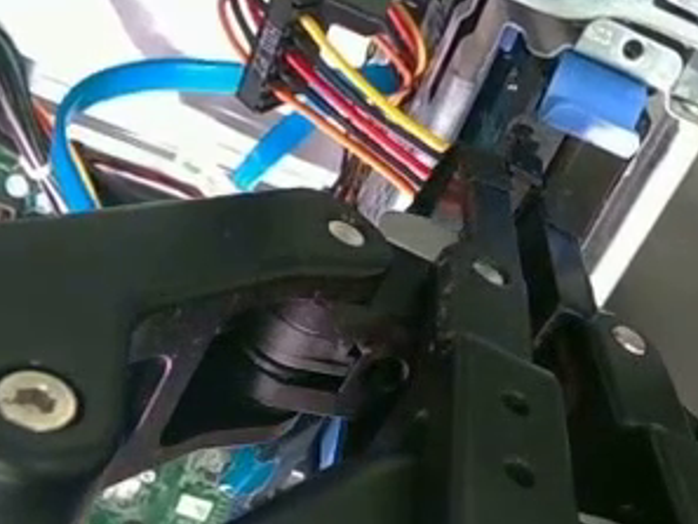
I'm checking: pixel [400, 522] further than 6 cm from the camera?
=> yes
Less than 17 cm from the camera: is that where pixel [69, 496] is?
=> yes
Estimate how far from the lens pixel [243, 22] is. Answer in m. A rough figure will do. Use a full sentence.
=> Pixel [243, 22] is at a depth of 0.17 m.
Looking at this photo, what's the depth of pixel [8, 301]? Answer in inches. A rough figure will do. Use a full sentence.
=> The depth of pixel [8, 301] is 3 in.
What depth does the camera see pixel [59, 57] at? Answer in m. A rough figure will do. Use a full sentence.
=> The camera sees pixel [59, 57] at a depth of 0.32 m.
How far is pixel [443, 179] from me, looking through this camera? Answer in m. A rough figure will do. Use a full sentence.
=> The range from the camera to pixel [443, 179] is 0.15 m.
